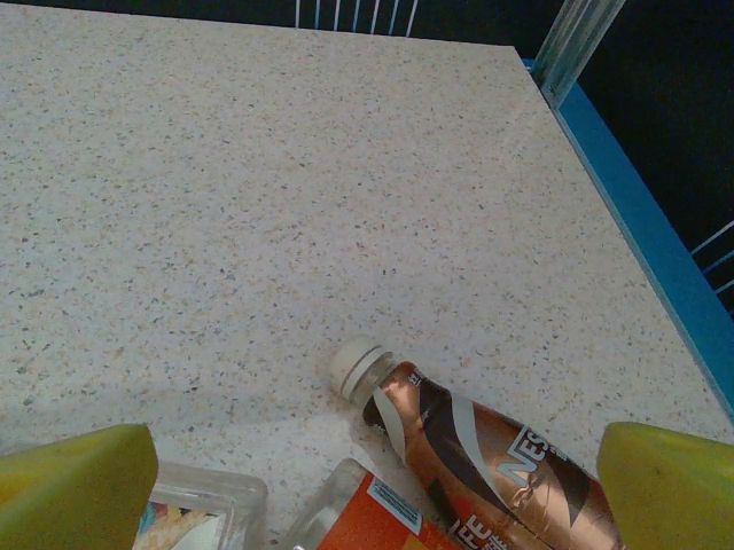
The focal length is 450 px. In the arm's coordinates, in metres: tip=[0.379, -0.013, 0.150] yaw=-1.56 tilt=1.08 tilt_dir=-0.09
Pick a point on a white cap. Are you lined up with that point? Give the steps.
White cap: pixel (354, 363)
Going straight down, the gripper lands at: (333, 505)
Error right in the image ≈ 0.010 m
Error up in the image ≈ 0.067 m
Image right, in the arm's axes = (cos(yaw), sin(yaw)) = (cos(-1.56), sin(-1.56)) = (0.011, -1.000)
Image up, in the arm's axes = (-sin(yaw), cos(yaw)) = (1.000, 0.011)
Move = error right * image right + error up * image up = 0.010 * (0.011, -1.000) + 0.067 * (1.000, 0.011) = (0.067, -0.009) m
Target = tip + move = (0.379, -0.013) + (0.067, -0.009) = (0.446, -0.022) m
Distance to move = sqrt(0.067^2 + (-0.009)^2) = 0.068 m
Lined up (within 0.02 m)? 0.068 >= 0.02, so no
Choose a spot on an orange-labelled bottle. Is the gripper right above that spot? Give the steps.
Orange-labelled bottle: pixel (379, 516)
Going straight down, the gripper lands at: (333, 505)
Error right in the image ≈ 0.016 m
Error up in the image ≈ -0.002 m
Image right, in the arm's axes = (cos(yaw), sin(yaw)) = (cos(-1.56), sin(-1.56)) = (0.011, -1.000)
Image up, in the arm's axes = (-sin(yaw), cos(yaw)) = (1.000, 0.011)
Move = error right * image right + error up * image up = 0.016 * (0.011, -1.000) + (-0.002) * (1.000, 0.011) = (-0.002, -0.016) m
Target = tip + move = (0.379, -0.013) + (-0.002, -0.016) = (0.377, -0.029) m
Distance to move = sqrt((-0.002)^2 + (-0.016)^2) = 0.016 m
Lined up (within 0.02 m)? 0.016 < 0.02, so yes
